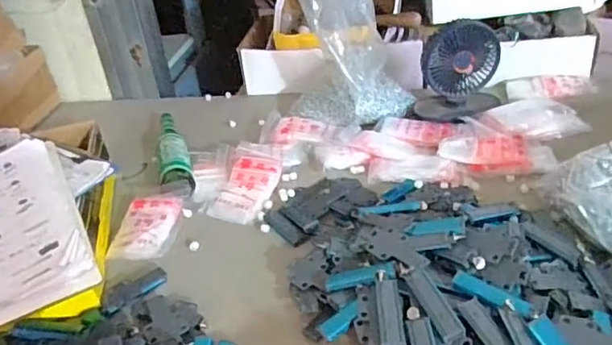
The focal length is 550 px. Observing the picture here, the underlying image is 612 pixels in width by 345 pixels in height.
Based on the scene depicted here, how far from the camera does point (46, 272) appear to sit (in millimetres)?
506

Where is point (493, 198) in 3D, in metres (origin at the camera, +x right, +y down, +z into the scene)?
(0.247, 0.035, 0.724)

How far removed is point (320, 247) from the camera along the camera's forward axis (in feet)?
2.084

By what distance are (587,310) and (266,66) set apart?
712mm

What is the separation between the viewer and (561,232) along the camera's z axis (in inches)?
25.24

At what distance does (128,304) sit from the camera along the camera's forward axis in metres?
0.628

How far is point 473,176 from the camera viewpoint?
770mm

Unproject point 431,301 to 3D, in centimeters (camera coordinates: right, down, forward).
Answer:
(11.8, 12.2, 51.7)

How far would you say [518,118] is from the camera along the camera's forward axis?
2.746 feet

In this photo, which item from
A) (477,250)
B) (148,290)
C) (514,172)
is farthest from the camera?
(514,172)

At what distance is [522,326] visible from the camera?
0.492 m

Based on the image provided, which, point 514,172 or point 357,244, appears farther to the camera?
point 514,172

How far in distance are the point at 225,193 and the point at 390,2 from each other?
0.533 m

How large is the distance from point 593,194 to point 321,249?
1.010 ft

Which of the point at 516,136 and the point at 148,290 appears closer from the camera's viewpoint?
the point at 148,290

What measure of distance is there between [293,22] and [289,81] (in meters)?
0.152

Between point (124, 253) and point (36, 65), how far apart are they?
1.815ft

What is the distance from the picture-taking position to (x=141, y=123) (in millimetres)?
1074

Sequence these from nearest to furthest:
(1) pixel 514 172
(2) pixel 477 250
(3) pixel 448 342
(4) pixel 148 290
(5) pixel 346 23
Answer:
(3) pixel 448 342
(2) pixel 477 250
(4) pixel 148 290
(1) pixel 514 172
(5) pixel 346 23

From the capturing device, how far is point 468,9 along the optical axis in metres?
1.014

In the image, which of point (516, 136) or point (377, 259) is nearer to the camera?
point (377, 259)

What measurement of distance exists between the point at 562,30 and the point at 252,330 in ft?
2.657

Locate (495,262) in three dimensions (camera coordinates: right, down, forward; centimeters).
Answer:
(19.3, 9.2, 56.0)
